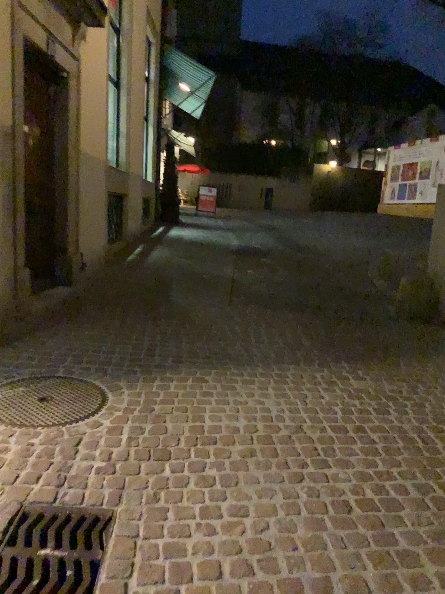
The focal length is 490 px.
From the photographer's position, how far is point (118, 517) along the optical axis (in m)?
1.98

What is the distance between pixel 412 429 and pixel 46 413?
2042 millimetres

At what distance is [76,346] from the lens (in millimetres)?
3793

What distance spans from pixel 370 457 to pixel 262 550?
0.87 meters

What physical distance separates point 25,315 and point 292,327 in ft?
7.71

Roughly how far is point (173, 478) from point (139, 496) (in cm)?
19

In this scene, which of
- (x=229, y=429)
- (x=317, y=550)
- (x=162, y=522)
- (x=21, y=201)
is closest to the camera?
(x=317, y=550)

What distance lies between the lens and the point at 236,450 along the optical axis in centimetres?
249

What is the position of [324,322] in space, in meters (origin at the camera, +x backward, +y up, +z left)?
(-4.70, -0.30, -0.98)

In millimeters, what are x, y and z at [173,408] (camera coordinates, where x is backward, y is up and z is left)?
(-2904, -692, 281)

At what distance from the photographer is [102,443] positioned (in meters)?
2.50

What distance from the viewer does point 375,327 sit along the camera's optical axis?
464 centimetres

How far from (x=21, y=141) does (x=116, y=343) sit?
5.96 ft

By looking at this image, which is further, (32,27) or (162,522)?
(32,27)

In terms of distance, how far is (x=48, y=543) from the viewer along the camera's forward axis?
6.05ft

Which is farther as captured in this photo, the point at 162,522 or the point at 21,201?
the point at 21,201

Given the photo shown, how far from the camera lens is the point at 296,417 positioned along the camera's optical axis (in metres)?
2.84

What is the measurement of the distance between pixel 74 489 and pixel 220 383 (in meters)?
1.32

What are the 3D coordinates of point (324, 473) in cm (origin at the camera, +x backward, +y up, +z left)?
(-231, -86, -48)

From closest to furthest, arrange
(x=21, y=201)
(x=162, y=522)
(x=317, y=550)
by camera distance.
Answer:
(x=317, y=550)
(x=162, y=522)
(x=21, y=201)

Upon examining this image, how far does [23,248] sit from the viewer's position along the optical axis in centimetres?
434

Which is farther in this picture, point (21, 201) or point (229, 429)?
point (21, 201)

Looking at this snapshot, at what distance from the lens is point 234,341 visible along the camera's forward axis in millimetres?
4055
